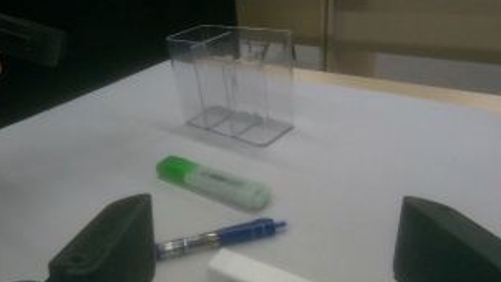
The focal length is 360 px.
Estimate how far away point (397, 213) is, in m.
0.275
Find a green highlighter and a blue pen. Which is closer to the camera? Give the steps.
Green highlighter: at (236, 189), depth ≈ 29.9 cm
Blue pen: at (261, 229), depth ≈ 26.6 cm
Comparison: 26.6 < 29.9
Closer to the camera: blue pen
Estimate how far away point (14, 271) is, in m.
0.268
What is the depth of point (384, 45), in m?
1.605
